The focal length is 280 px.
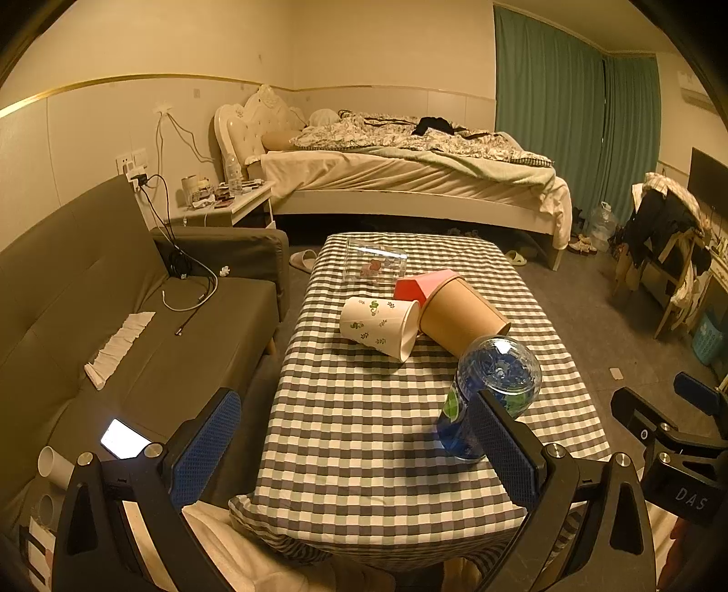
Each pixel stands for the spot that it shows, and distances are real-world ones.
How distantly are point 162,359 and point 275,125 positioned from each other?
1.918 meters

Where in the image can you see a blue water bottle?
[496,368]

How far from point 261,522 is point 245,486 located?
0.558m

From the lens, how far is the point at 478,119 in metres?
2.194

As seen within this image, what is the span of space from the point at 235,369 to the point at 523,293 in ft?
2.100

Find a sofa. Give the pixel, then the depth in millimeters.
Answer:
(113, 328), 643 millimeters

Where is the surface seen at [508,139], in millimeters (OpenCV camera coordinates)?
(1253, -1398, 1696)

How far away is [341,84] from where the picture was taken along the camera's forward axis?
215.5 centimetres

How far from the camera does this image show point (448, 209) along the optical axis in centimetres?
141.1

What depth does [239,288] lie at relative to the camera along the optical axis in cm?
83.2

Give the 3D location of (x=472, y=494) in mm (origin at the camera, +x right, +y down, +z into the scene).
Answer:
(109, 166, 199)

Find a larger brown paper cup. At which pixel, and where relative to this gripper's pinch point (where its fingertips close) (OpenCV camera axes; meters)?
(458,318), offset (0.117, -0.027, 0.166)

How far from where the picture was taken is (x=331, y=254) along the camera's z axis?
54.0cm

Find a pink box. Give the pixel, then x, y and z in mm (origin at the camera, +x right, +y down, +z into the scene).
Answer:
(422, 284), at (88, -35, 347)

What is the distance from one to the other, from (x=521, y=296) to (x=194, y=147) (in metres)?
1.554

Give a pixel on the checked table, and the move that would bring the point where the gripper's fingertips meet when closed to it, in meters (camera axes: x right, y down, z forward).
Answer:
[364,432], offset (0.011, 0.085, 0.129)

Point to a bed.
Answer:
(409, 181)

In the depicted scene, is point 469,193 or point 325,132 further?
point 325,132

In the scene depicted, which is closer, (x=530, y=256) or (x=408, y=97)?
(x=530, y=256)

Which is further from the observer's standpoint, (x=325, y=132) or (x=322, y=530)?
(x=325, y=132)

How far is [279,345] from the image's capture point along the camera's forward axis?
1.053 m

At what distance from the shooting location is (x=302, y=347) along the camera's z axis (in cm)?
35.0

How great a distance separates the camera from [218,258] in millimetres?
877
